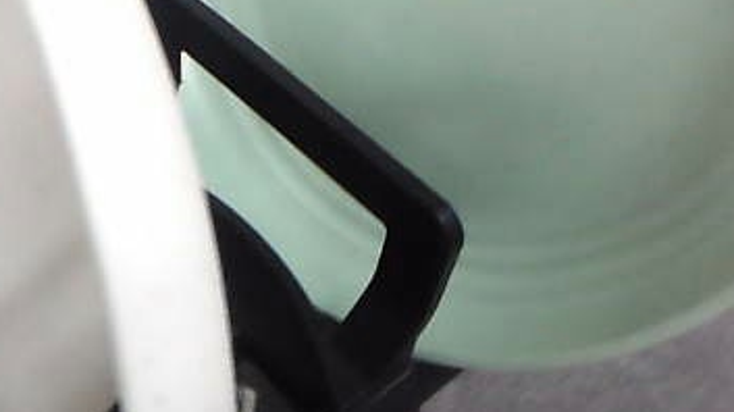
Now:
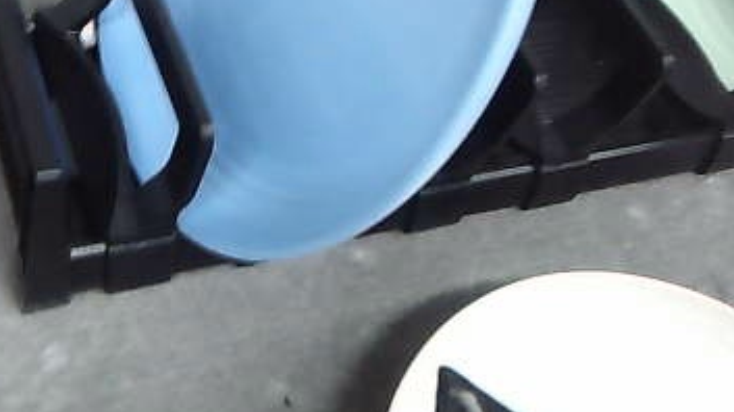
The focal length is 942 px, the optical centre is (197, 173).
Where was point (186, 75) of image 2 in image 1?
out of view
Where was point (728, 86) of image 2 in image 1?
[337, 316]
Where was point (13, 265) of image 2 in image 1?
out of view
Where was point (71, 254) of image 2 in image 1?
out of view
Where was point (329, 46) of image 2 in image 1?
out of view
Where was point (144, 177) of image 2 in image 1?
out of view
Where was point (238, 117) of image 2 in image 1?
out of view
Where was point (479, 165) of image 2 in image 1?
out of view
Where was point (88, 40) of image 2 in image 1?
out of view
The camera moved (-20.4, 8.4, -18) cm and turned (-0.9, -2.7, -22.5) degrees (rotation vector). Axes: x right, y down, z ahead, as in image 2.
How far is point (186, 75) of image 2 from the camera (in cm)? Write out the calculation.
Match in image 1: out of view, so can't triangulate
Depth by eye ~ 29.7 cm
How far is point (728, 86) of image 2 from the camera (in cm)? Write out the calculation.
Match in image 1: (337, 316)
Lens distortion: small
Corrected for the turn = (337, 316) rotated by (0.9, 2.7, 22.5) degrees = (318, 354)
Parallax in x = 318 - 728 = -410 px
Pixels from centre = 318 - 197 = 121 px
Depth = (focal length * move right - pixels from centre * move ahead) / parallax = (942 * (-20.4) - 121 * (-18)) / (-410) = (-19216.8 - (-2178)) / (-410) = -17038.8 / (-410) = 41.6 cm
